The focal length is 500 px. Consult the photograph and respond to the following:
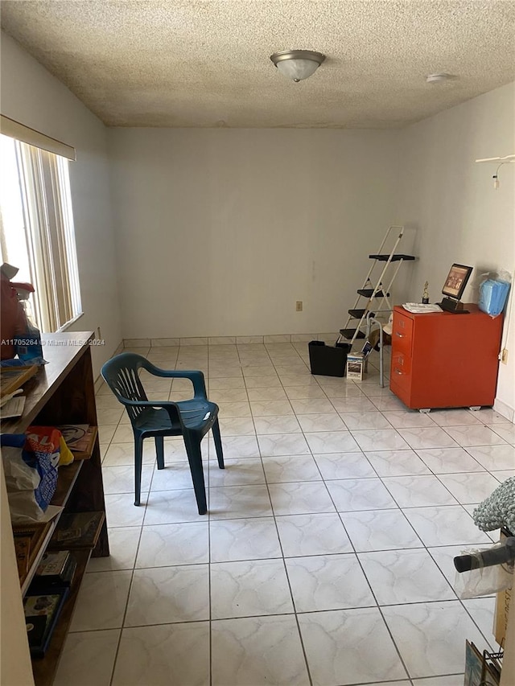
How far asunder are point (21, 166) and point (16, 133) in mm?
311

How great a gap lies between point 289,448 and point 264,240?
2.75m

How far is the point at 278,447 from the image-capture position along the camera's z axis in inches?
122

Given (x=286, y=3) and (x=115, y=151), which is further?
(x=115, y=151)

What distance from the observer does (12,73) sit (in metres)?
2.42

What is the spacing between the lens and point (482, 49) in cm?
255

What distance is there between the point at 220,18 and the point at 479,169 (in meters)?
2.33

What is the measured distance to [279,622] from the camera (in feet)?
5.86

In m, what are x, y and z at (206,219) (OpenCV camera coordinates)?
(-0.52, -1.26, 5.13)

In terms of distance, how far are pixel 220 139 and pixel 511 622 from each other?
4.80 metres

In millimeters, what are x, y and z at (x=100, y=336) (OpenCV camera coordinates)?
(-1338, -55, 4312)

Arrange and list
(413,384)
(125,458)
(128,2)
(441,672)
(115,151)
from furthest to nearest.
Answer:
(115,151), (413,384), (125,458), (128,2), (441,672)

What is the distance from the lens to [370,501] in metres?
2.51

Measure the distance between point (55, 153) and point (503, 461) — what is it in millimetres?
3181

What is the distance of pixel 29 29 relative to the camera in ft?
7.45

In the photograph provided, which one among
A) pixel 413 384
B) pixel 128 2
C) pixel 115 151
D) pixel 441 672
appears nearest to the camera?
pixel 441 672

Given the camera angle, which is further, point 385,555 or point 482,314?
point 482,314

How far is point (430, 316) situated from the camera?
135 inches

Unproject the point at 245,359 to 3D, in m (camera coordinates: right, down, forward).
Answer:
(-0.11, 0.16, 4.95)

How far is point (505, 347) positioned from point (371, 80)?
1.96 metres

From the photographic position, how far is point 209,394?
4008 mm

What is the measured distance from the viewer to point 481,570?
117 centimetres
